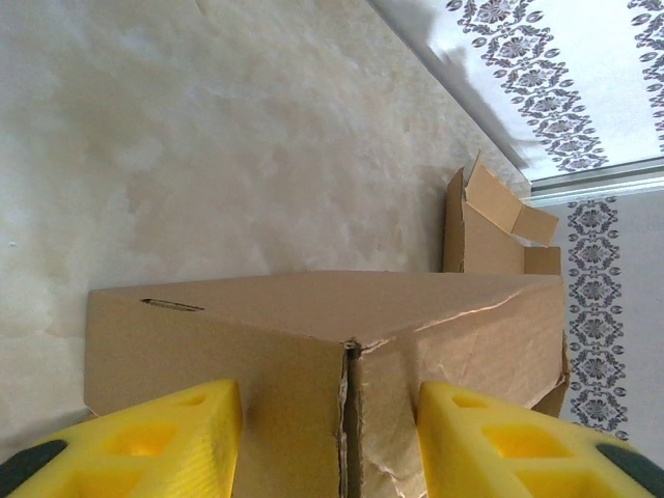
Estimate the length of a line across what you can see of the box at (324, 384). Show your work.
Actual size ≈ 20.4 cm
Edges: (85, 384), (557, 384)
Size in pixels = 557 - 85 = 472 px
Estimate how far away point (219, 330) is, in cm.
10.8
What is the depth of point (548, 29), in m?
0.409
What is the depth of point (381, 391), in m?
0.083
